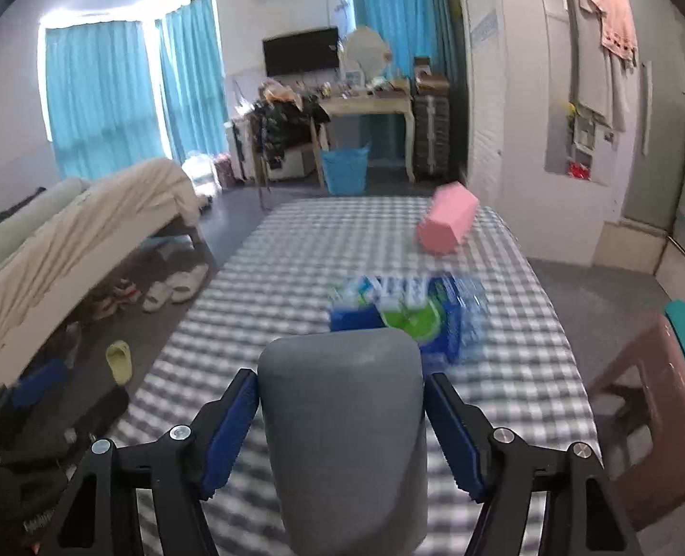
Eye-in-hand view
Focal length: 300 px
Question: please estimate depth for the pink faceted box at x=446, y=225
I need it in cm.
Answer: approximately 32.1 cm

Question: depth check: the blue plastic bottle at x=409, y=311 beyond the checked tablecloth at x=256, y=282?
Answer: nope

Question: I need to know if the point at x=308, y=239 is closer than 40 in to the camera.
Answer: yep

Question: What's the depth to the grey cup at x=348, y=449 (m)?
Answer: approximately 0.087 m

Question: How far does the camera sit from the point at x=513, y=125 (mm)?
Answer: approximately 903 mm

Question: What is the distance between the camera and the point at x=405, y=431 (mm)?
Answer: approximately 94 mm

